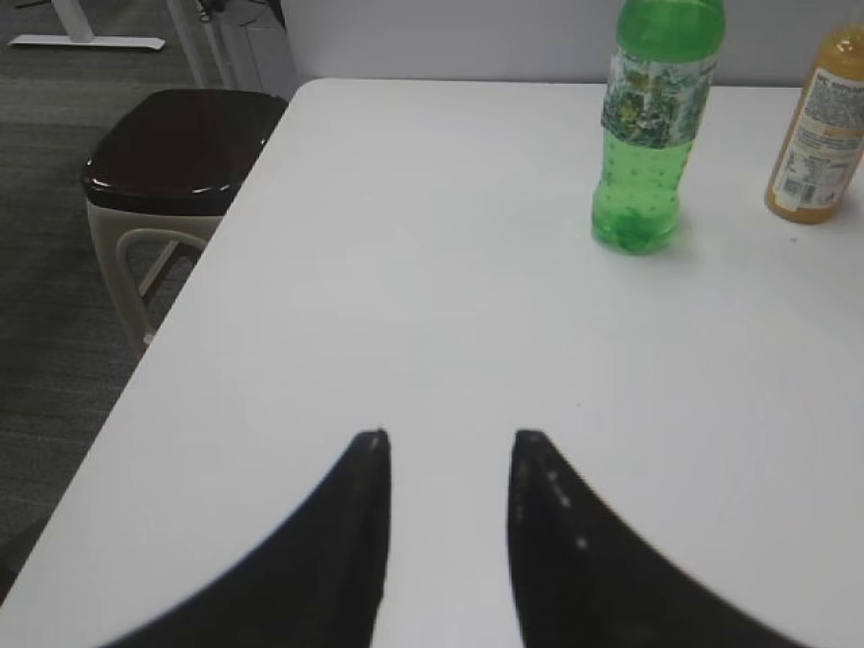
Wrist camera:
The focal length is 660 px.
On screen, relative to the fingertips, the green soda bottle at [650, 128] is higher.
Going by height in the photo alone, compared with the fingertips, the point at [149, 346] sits higher.
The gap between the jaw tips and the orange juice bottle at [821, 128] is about 43.0 cm.
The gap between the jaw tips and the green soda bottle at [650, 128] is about 33.9 cm.
